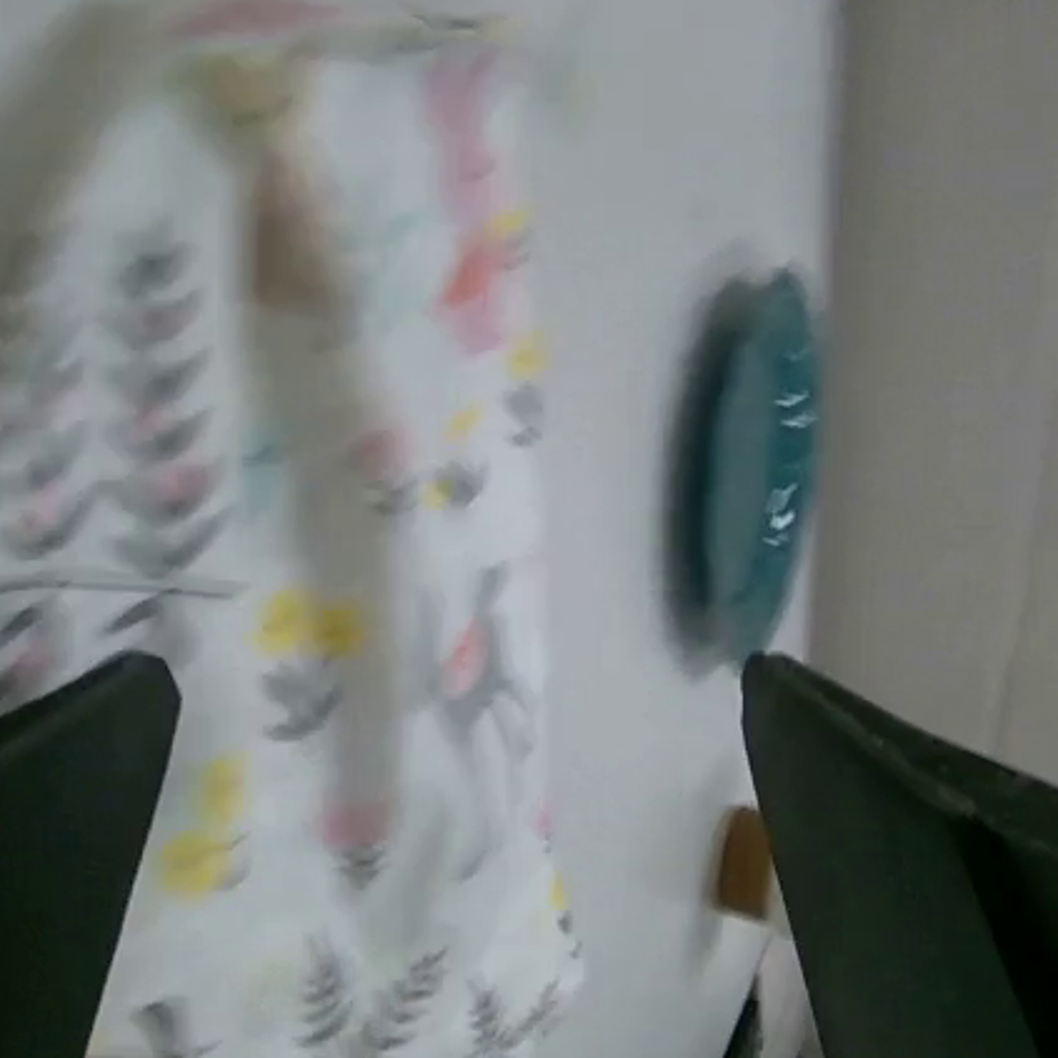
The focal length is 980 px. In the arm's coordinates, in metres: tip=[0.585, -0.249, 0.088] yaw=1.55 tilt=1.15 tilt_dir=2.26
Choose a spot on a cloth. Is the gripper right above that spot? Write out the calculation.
Cloth: pixel (251, 463)
Where the gripper would land: (176, 613)
Error right in the picture ≈ 0.021 m
Error up in the picture ≈ 0.024 m
Picture right, in the arm's axes = (cos(yaw), sin(yaw)) = (cos(1.55), sin(1.55)) = (0.021, 1.000)
Picture up, in the arm's axes = (-sin(yaw), cos(yaw)) = (-1.000, 0.021)
Move = error right × picture right + error up × picture up = 0.021 × (0.021, 1.000) + 0.024 × (-1.000, 0.021) = (-0.024, 0.022) m
New position = tip + move = (0.585, -0.249) + (-0.024, 0.022) = (0.561, -0.227) m
Distance to move = √((-0.024)² + 0.022²) = 0.033 m
Lined up (within 0.02 m)? 0.033 ≥ 0.02, so no
